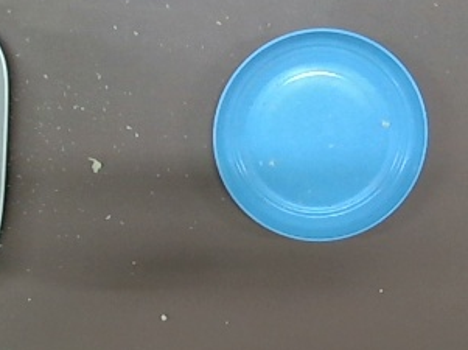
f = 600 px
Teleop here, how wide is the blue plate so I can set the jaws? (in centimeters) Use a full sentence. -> To fit around the blue plate, the fingers should spread 19.8 cm.
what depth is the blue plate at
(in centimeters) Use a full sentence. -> The camera's distance to the blue plate comes out to 57.1 cm.
